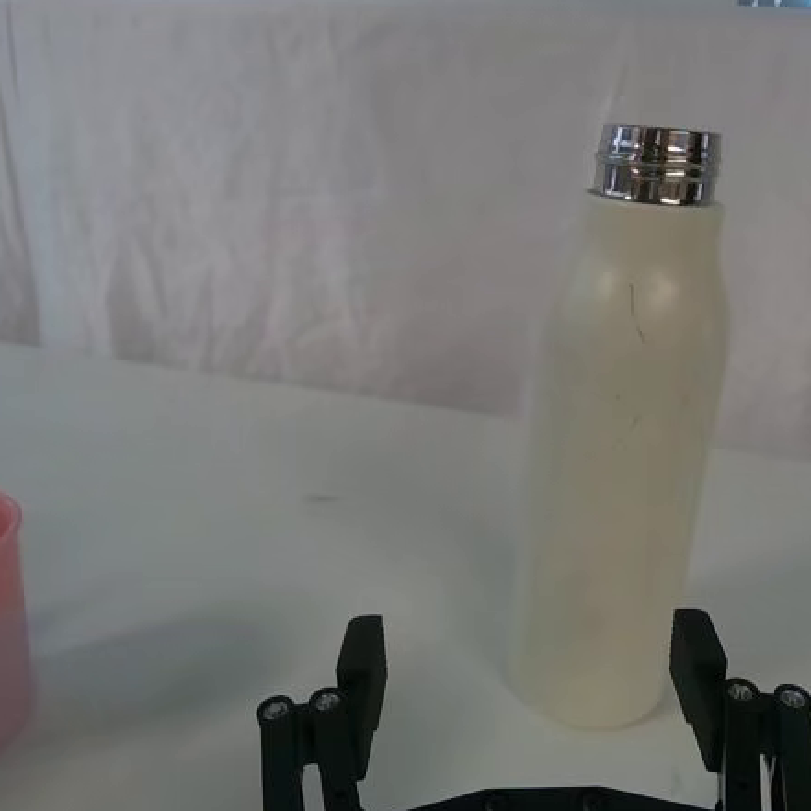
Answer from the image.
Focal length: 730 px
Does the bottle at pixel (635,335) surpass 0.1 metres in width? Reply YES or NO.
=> NO
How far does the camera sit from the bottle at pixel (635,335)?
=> 22.3 centimetres
